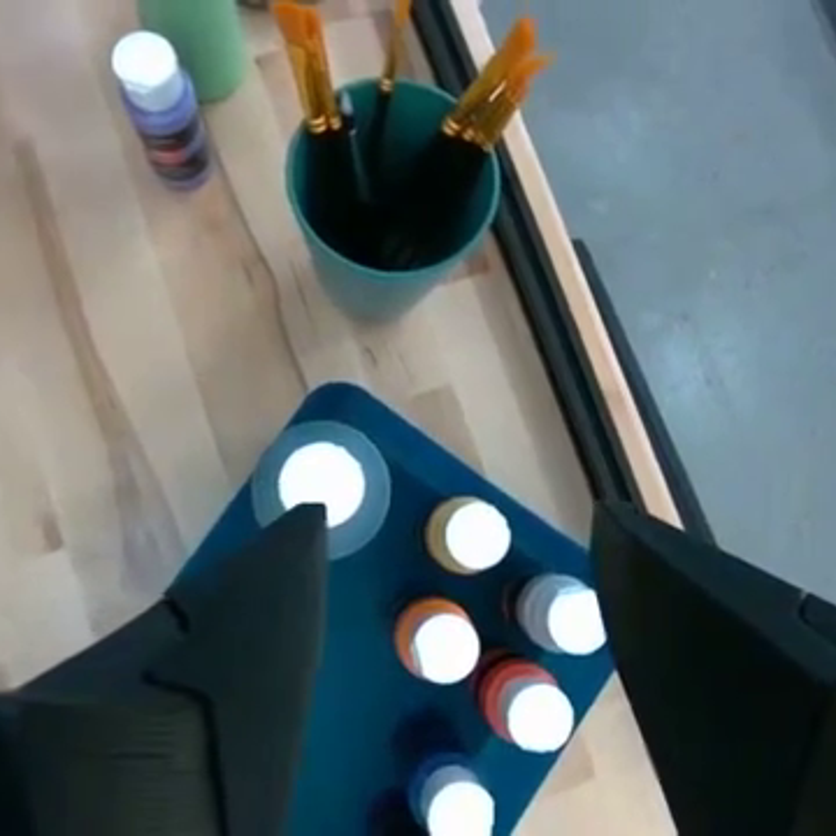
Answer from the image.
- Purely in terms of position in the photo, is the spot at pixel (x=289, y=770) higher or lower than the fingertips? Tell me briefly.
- In the photo, the spot at pixel (x=289, y=770) appears lower than the fingertips.
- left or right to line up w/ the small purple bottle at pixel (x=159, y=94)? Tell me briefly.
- Confirmed: left.
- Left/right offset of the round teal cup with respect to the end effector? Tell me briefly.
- It's 1.3 cm left.
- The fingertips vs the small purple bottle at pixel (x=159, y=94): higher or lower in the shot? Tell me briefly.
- The fingertips are lower in the shot.
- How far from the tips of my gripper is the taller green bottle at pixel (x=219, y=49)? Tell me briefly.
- The taller green bottle at pixel (x=219, y=49) is 36.5 cm away.
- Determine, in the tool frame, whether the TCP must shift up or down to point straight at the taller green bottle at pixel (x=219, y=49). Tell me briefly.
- You'd move up.
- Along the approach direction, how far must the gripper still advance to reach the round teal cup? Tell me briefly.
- Still 22.6 cm.
